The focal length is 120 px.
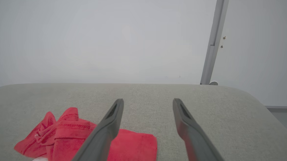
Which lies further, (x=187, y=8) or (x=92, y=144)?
(x=187, y=8)

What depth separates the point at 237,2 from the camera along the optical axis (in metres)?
0.439

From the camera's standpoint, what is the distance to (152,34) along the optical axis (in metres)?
0.522

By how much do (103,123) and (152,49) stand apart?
1.672 feet

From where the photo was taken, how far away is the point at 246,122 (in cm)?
26.7

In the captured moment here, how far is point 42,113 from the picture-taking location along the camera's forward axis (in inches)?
12.57

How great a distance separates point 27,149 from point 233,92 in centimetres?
51.8

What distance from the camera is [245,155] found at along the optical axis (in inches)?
8.06

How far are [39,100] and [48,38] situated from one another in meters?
0.359

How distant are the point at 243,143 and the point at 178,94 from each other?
0.183 m

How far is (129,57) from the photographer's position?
583mm

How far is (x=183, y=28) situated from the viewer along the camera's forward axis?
19.55 inches

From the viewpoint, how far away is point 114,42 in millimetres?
556

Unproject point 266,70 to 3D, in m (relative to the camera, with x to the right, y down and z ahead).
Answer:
(0.593, -0.048, 0.556)

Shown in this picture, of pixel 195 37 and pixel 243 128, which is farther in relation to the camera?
pixel 195 37

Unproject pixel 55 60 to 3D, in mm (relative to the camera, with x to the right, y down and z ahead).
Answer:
(-460, -105, 631)

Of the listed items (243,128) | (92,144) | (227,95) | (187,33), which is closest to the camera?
(92,144)
